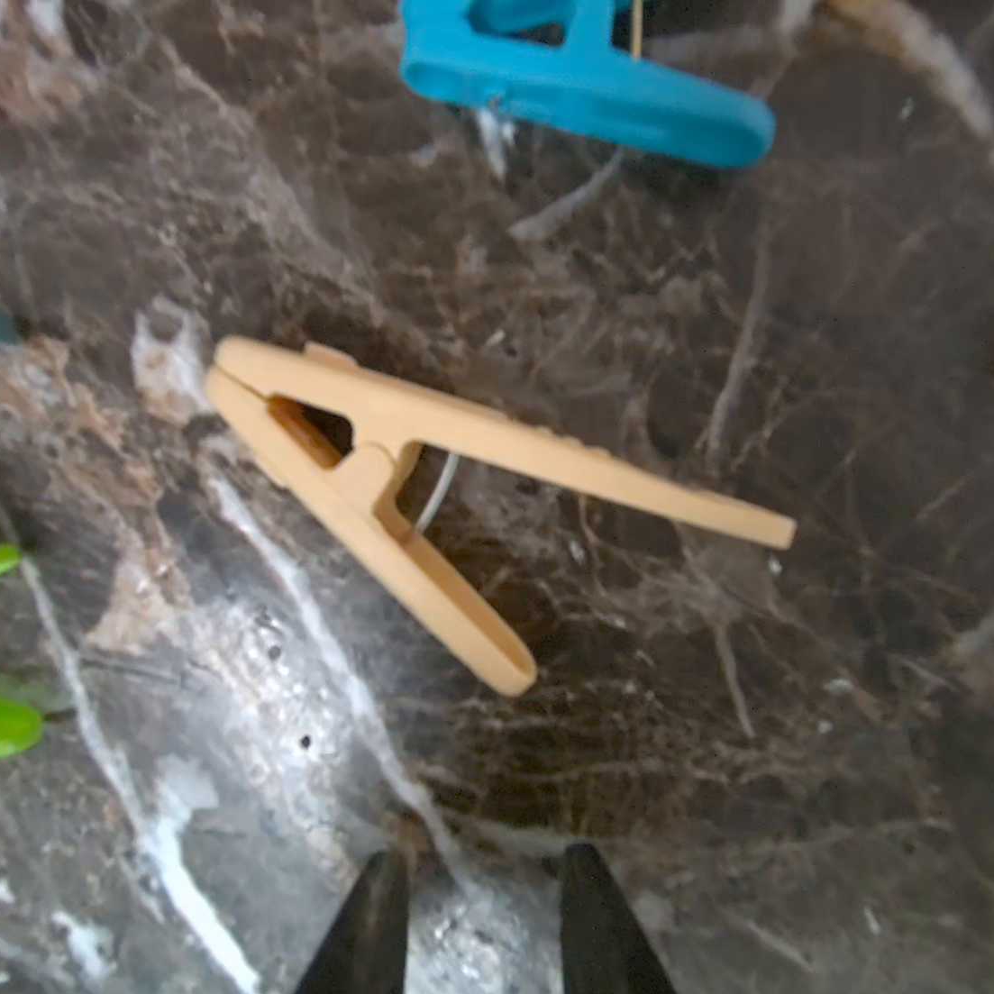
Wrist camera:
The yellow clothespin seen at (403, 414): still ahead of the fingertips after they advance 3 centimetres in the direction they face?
nope
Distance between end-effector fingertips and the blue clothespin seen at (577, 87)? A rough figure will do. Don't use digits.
eleven centimetres
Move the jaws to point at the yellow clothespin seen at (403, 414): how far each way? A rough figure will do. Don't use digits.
one centimetre left, seven centimetres up
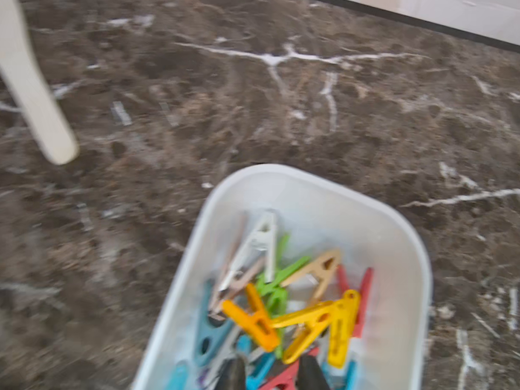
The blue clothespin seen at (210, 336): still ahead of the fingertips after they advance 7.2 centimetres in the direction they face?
yep
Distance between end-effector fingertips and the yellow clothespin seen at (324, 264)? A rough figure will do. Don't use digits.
sixteen centimetres
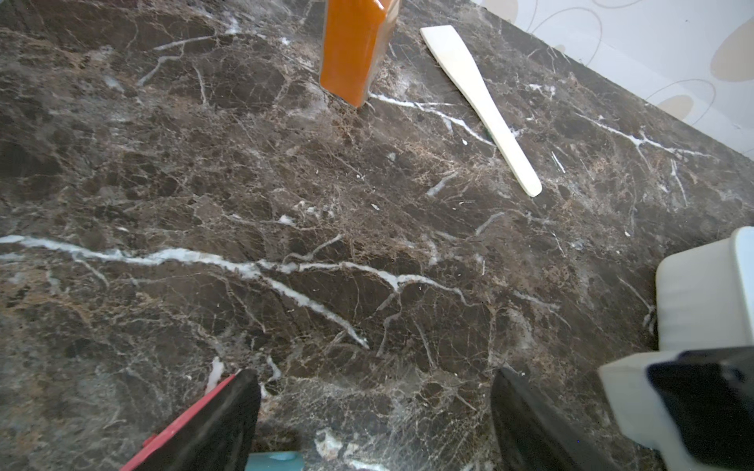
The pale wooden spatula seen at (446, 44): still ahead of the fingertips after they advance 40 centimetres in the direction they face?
nope
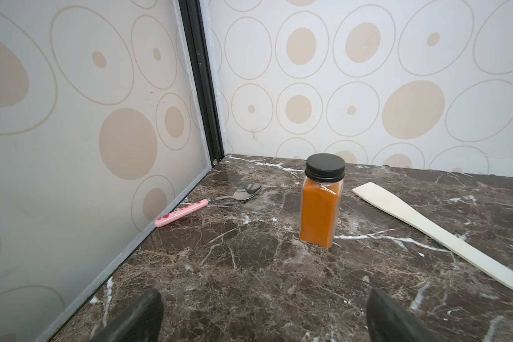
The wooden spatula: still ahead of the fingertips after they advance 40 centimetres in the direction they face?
nope
